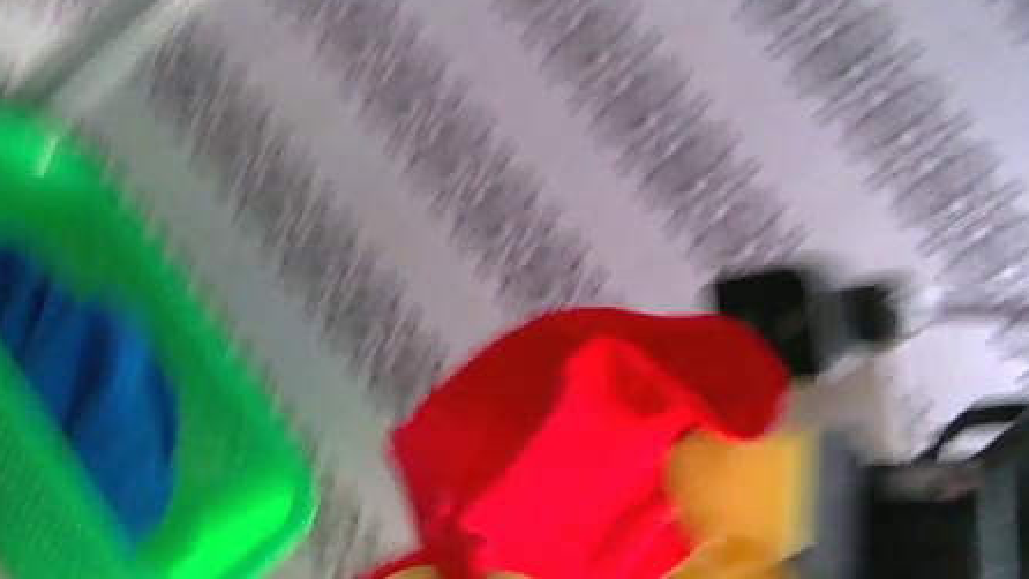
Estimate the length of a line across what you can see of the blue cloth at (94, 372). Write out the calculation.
Actual span ≈ 19.8 cm
Edge pixels: (17, 252), (172, 492)
Span in pixels = √((172 − 17)² + (492 − 252)²) = 286 px
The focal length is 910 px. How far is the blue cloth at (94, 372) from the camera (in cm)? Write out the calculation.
Distance = focal length × actual span ÷ span in pixels = 910 × 19.8 ÷ 286 = 63.0 cm
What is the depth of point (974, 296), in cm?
64.3
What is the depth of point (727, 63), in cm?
65.8
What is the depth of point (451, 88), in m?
0.698
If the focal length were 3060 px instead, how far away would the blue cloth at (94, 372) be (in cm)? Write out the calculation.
Distance = focal length × actual span ÷ span in pixels = 3060 × 19.8 ÷ 286 = 211.8 cm
